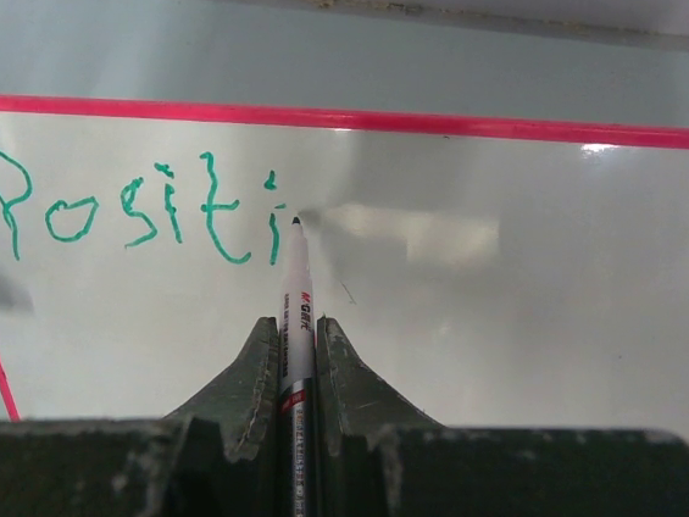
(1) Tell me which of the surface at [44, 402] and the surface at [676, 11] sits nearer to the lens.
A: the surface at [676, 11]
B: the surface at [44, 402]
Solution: B: the surface at [44, 402]
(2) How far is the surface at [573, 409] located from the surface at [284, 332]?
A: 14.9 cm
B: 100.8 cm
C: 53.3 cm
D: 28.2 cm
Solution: A: 14.9 cm
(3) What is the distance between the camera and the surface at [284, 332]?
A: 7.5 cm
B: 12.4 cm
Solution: B: 12.4 cm
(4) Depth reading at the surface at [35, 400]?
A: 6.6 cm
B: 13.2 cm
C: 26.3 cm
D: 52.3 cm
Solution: C: 26.3 cm
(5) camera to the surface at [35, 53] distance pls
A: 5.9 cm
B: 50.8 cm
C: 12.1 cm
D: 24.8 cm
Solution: B: 50.8 cm
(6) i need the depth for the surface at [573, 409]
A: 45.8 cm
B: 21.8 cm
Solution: B: 21.8 cm
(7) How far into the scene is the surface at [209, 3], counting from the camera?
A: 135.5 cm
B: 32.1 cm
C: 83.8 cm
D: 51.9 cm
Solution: D: 51.9 cm
